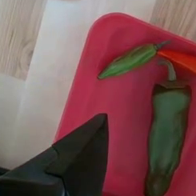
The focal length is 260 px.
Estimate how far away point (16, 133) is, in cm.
25.5
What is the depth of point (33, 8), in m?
0.22
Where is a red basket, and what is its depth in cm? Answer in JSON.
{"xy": [115, 87], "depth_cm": 24.0}
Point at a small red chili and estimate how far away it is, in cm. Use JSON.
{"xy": [190, 62], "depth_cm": 22.3}
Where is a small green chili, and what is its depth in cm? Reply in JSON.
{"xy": [128, 62], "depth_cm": 22.1}
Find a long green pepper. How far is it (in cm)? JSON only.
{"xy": [165, 134], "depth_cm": 21.5}
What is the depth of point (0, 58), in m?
0.24
